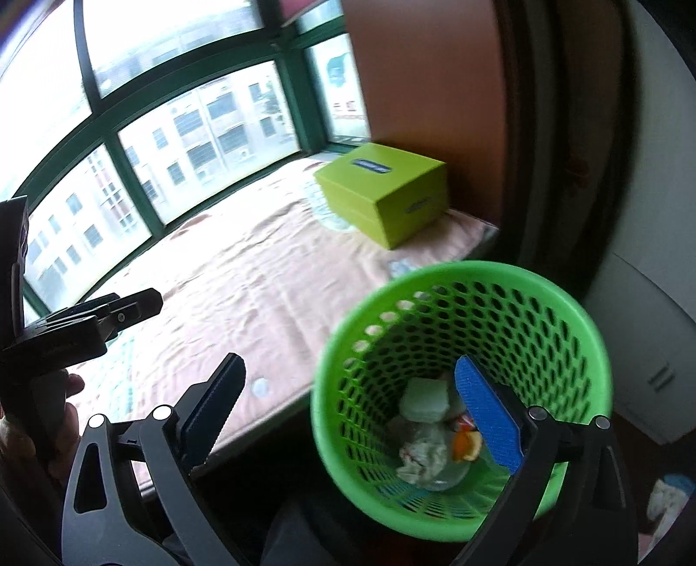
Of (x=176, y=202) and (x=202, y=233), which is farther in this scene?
(x=176, y=202)

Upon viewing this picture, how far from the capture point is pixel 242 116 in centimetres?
72.0

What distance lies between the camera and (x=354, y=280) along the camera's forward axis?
1.202ft

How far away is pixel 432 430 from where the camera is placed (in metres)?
0.314

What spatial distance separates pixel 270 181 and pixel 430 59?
0.606m

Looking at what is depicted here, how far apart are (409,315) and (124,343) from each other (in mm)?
545

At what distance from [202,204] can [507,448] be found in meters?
0.948

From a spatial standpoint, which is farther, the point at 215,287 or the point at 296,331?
the point at 215,287

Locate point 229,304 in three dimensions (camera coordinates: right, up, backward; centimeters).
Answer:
(-19.3, -3.6, -39.6)

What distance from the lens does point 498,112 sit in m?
0.259

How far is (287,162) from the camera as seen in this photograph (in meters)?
0.868

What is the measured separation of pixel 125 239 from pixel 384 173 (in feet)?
2.791

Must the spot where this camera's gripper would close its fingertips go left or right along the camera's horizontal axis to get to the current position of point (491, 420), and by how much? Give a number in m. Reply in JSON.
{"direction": "right", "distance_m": 0.048}

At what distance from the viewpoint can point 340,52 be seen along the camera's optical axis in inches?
30.44

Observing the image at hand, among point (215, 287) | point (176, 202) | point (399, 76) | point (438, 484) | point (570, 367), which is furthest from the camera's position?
point (176, 202)

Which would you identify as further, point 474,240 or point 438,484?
point 474,240

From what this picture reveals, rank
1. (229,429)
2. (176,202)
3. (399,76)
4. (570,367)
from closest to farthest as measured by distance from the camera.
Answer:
(570,367)
(229,429)
(399,76)
(176,202)

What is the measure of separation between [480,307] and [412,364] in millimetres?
123

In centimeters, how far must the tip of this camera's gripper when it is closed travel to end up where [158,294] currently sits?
13.6

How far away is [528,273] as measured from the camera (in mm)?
241

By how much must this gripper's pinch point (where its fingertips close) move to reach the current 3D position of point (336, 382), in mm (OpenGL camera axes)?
(-14, -56, -106)

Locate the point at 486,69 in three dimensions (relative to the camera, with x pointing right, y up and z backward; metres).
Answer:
(0.173, 0.269, -0.227)

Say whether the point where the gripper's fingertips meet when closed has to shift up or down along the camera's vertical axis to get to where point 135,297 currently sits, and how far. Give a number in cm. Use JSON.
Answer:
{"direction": "up", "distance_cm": 2.7}

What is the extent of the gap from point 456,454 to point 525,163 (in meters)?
0.421

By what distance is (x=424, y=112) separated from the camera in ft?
1.170

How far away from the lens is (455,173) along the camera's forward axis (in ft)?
1.272

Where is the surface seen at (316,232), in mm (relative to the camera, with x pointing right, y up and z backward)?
(-61, 90, -481)
